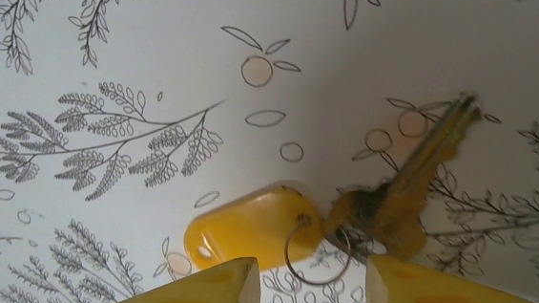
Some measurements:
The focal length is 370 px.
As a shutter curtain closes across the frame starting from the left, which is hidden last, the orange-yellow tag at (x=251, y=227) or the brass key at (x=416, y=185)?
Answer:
the brass key
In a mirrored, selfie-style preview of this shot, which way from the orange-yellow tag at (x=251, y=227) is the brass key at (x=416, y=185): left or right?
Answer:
left
